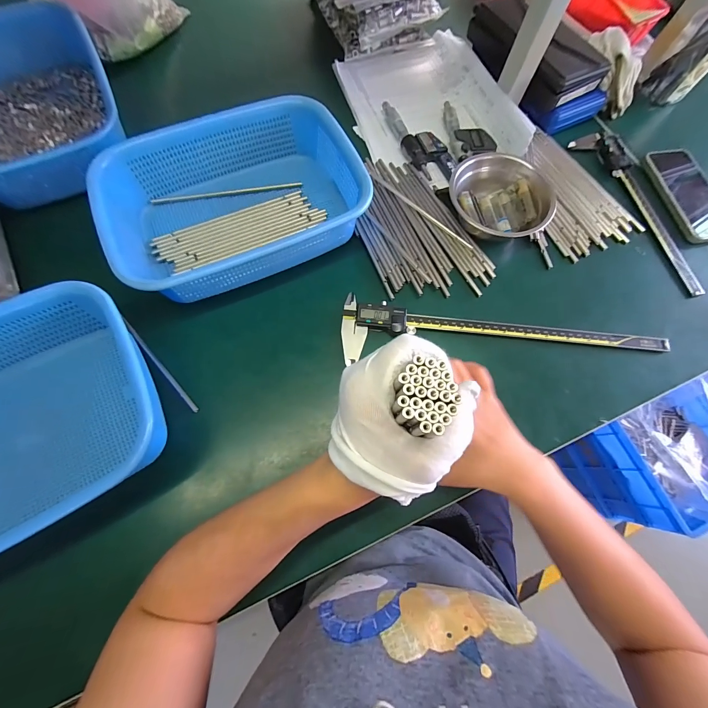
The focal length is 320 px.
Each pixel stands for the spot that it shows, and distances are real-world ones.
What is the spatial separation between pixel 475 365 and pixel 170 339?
349 mm

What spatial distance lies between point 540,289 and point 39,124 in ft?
2.36

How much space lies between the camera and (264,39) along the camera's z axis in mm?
578

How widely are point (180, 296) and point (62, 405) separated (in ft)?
0.71

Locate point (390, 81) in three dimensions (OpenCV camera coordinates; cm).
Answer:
(5.8, -43.2, 50.9)

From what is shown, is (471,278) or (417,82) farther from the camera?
(417,82)

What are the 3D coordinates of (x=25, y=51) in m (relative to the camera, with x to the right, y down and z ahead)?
(-0.459, -0.423, 0.448)

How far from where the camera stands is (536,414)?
14.03 inches

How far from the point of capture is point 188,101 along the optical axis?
0.57m

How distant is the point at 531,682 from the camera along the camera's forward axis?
0.562 feet

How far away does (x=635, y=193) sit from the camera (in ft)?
1.47

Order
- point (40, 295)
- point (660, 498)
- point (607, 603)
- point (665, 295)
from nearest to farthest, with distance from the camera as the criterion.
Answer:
point (607, 603) < point (40, 295) < point (665, 295) < point (660, 498)

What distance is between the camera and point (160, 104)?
545 mm

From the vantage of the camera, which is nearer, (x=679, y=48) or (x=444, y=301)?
(x=444, y=301)

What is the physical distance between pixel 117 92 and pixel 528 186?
0.63m

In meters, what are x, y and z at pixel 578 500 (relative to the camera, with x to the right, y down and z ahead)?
(0.186, 0.121, 0.265)

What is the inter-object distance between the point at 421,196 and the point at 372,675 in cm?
48.0

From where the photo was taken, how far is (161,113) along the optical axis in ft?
1.80

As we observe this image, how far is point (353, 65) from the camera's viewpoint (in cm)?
50.9

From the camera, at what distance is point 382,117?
1.582ft

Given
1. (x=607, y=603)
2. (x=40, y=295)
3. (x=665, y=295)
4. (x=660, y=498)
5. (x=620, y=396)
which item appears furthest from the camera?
(x=660, y=498)

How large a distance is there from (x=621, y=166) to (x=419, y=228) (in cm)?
31.7

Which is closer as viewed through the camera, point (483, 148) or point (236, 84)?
point (483, 148)
